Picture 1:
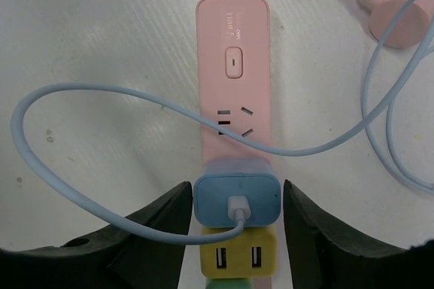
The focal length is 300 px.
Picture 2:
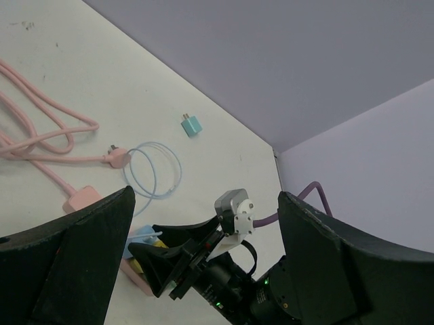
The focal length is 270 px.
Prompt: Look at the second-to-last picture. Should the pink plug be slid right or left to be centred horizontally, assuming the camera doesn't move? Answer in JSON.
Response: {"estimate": "left"}

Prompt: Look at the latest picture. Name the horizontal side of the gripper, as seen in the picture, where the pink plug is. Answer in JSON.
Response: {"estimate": "left"}

